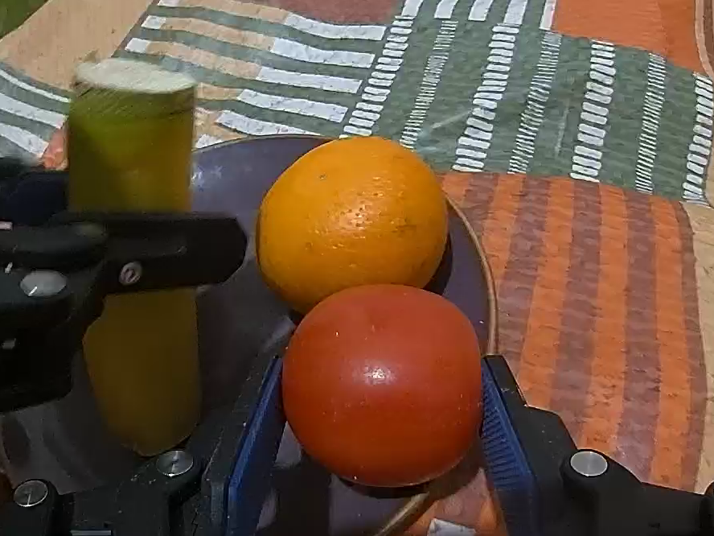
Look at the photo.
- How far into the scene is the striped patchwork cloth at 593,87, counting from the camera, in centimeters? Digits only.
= 26.3
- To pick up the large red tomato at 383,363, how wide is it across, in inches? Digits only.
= 1.7
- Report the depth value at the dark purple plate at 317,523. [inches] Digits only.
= 4.6
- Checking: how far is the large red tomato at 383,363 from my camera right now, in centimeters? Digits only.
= 9.5
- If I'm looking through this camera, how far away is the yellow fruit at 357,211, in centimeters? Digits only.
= 14.3
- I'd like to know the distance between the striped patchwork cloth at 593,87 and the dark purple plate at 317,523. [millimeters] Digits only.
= 265
